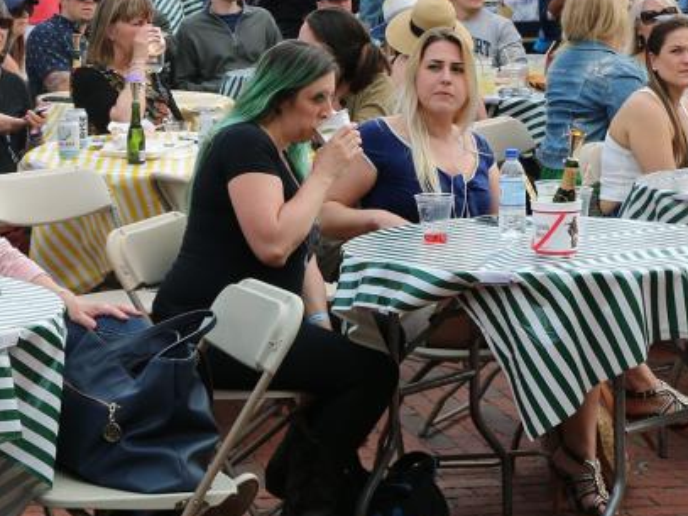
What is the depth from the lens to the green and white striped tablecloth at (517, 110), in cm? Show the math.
Edge pixels: (489, 114), (546, 114)
Physical span across the view ~ 29.1 cm
Apparent span = 546 - 489 = 57 px
Focal length ~ 1740 px
Distance = focal length * physical span / apparent span = 1740 * 29.1 / 57 = 888.3 cm
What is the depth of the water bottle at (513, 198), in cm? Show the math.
Edge pixels: (515, 149), (512, 237)
Physical span across the view ~ 25.8 cm
Apparent span = sqrt((515 - 512)**2 + (237 - 149)**2) = 88 px
Distance = focal length * physical span / apparent span = 1740 * 25.8 / 88 = 510.1 cm
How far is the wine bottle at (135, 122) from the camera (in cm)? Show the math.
Edge pixels: (135, 81), (135, 163)
Physical span across the view ~ 33.7 cm
Apparent span = 163 - 81 = 82 px
Distance = focal length * physical span / apparent span = 1740 * 33.7 / 82 = 715.1 cm
